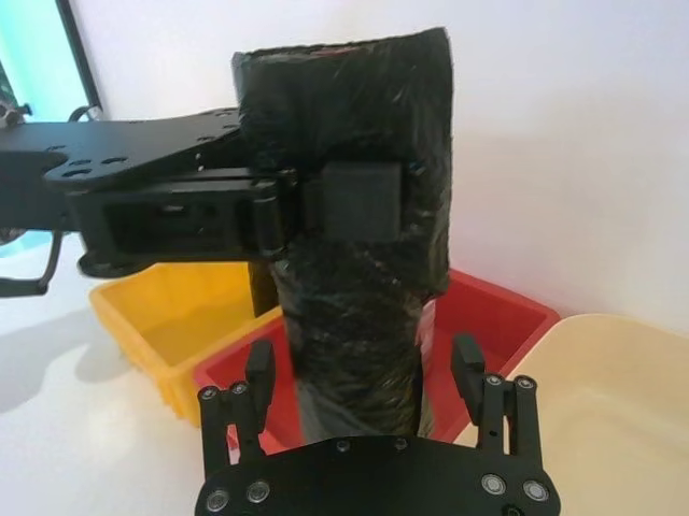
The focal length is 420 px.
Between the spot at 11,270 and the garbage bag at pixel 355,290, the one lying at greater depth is the spot at 11,270.
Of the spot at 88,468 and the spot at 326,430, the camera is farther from the spot at 88,468.
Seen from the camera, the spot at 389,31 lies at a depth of 14.3 inches.
